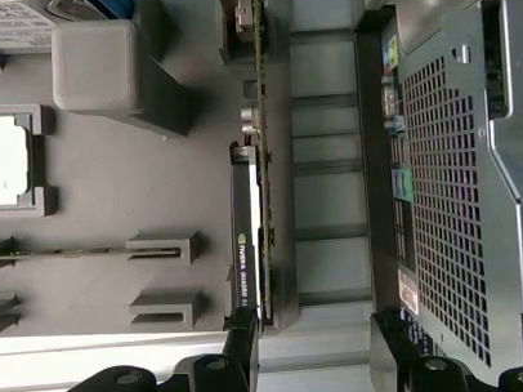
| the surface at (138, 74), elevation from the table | 14.0 cm |
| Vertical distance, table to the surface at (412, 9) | 6.8 cm |
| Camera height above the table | 30.8 cm |
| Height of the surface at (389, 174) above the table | 2.0 cm |
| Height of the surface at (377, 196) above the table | 1.9 cm |
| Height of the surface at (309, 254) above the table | 0.0 cm |
